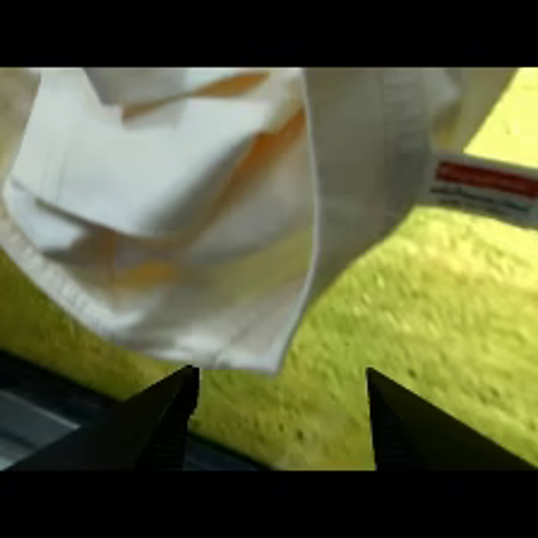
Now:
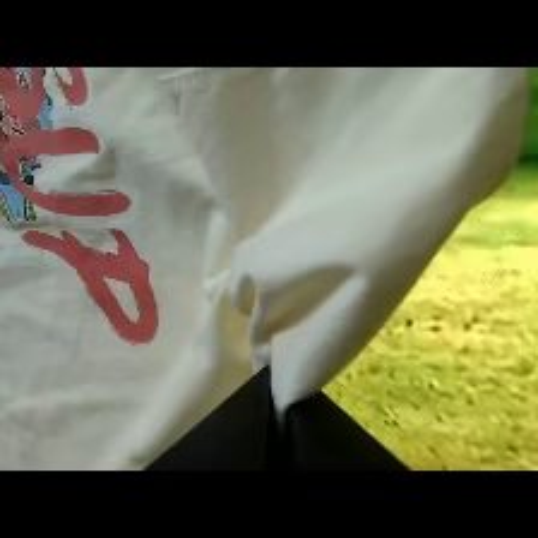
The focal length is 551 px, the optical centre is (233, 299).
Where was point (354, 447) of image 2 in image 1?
on the gripper
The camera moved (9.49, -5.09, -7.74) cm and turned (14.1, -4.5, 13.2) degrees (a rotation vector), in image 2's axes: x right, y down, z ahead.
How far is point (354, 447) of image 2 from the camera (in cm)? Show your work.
Match in image 1: it moves with the camera, so can't triangulate
Depth by eye ≈ 11.2 cm
